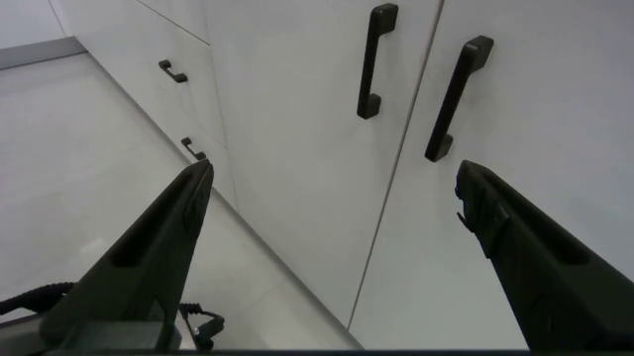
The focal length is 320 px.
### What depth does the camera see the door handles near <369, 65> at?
Looks like 27.6 centimeters.

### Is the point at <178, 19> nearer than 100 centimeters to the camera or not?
Yes.

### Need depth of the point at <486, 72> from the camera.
About 22.3 centimeters from the camera.

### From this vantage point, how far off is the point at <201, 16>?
Approximately 51.7 centimeters.

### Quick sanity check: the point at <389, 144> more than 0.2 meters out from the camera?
Yes.

